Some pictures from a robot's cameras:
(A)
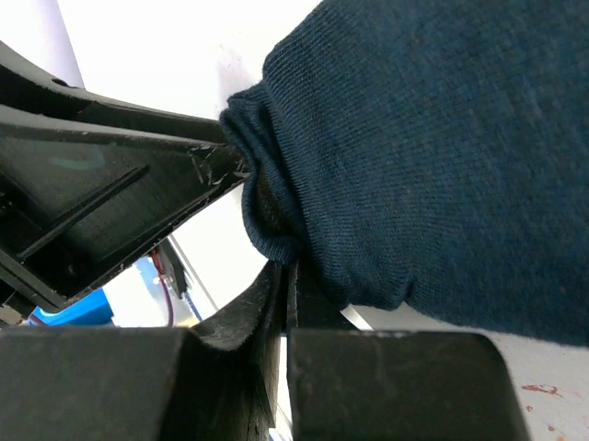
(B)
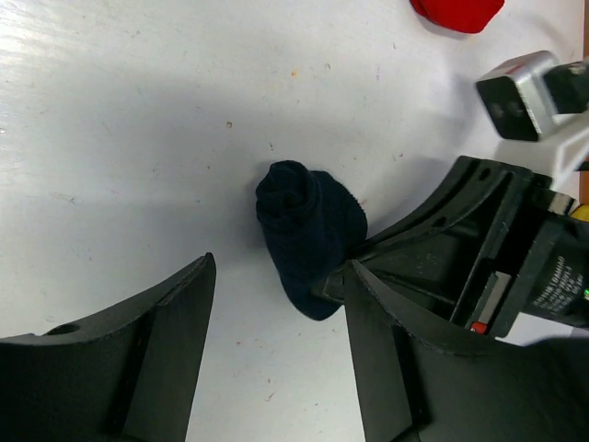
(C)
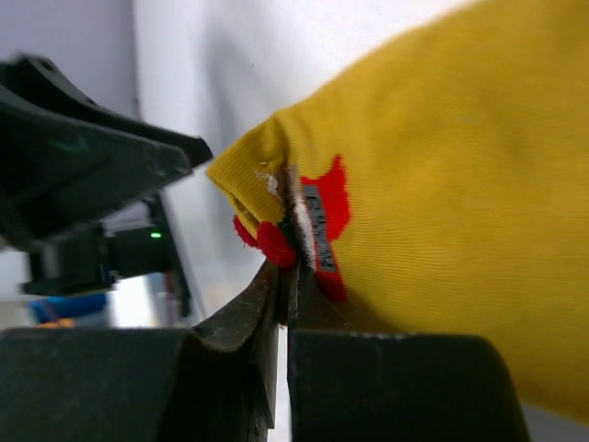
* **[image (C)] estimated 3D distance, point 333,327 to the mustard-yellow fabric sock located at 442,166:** 1.7 inches
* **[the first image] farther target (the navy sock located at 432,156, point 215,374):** the navy sock located at 432,156
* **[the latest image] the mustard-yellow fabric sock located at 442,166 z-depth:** 3.3 inches
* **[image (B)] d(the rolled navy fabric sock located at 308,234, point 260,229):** 1.4 inches
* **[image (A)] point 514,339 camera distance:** 3.3 inches
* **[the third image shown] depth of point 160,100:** 15.4 inches
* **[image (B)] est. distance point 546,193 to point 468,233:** 1.5 inches
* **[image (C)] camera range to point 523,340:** 2.9 inches
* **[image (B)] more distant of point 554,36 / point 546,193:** point 554,36
